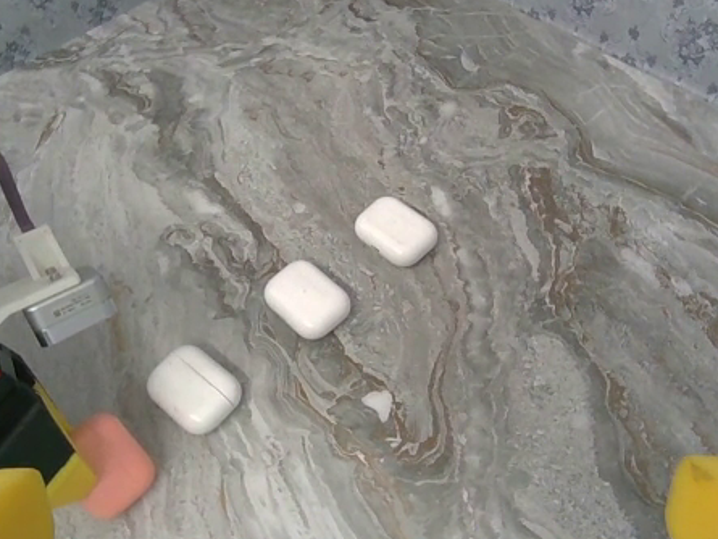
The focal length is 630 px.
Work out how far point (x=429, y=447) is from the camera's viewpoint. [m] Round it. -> Point (x=429, y=447) sits about 0.40 metres away.
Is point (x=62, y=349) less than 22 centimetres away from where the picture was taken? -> nope
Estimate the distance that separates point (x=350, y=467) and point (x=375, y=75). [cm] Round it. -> It comes to 38 centimetres.
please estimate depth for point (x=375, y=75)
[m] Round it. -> Point (x=375, y=75) sits about 0.60 metres away.
